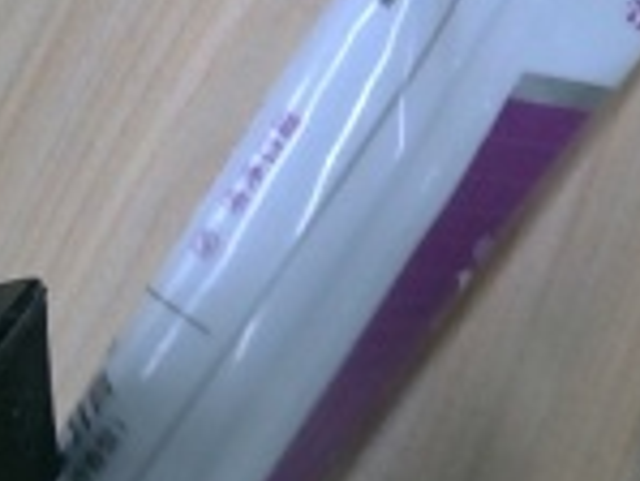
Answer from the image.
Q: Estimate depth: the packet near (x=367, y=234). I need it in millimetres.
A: approx. 127 millimetres
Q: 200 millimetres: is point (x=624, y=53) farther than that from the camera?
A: no
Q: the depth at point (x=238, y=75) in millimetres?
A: approx. 141 millimetres
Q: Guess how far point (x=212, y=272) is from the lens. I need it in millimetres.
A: approx. 127 millimetres
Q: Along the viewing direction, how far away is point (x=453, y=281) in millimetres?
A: approx. 131 millimetres
